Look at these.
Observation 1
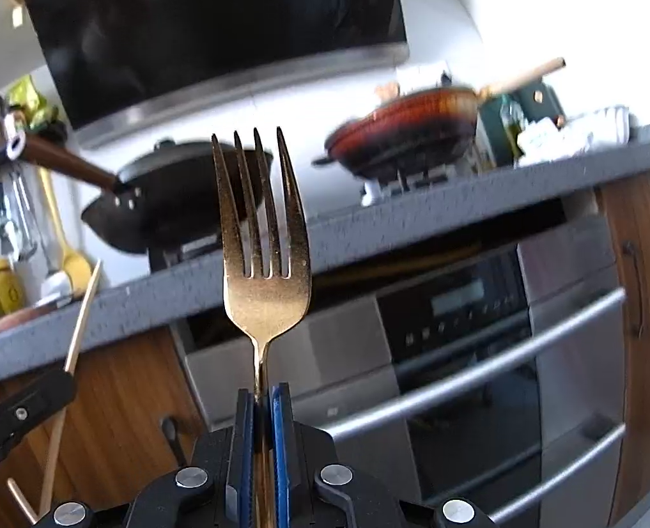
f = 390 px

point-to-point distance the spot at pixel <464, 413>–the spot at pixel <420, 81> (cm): 91.8
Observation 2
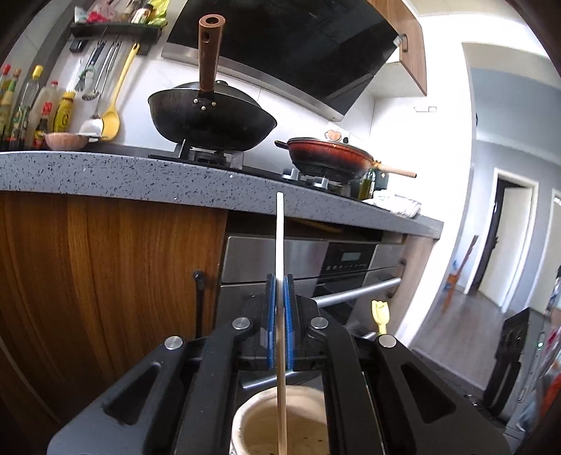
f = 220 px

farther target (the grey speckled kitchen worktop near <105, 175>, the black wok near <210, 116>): black wok
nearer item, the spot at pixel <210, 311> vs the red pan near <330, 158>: spot at pixel <210, 311>
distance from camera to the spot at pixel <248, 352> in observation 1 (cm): 37.0
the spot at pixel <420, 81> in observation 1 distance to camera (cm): 101.7
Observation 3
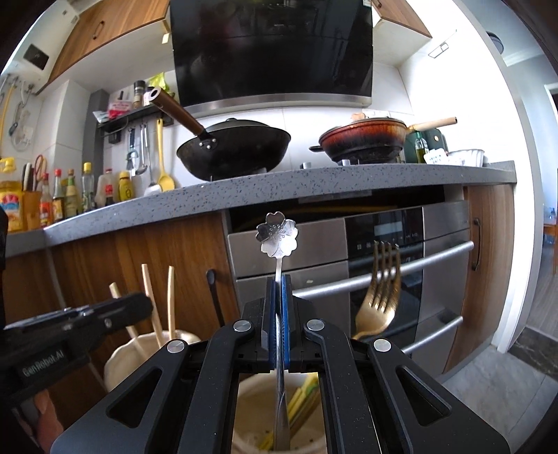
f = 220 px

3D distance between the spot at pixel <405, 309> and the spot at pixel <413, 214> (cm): 21.6
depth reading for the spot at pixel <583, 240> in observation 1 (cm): 45.9
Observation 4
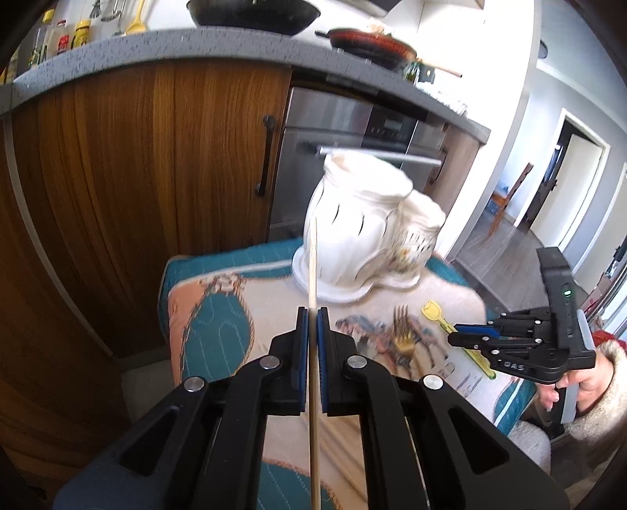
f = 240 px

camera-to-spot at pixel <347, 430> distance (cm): 17.1
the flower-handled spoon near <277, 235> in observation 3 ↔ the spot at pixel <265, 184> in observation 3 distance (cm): 18.9
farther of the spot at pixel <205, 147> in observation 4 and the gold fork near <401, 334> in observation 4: spot at pixel <205, 147> in observation 4
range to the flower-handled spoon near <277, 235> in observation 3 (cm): 13.7
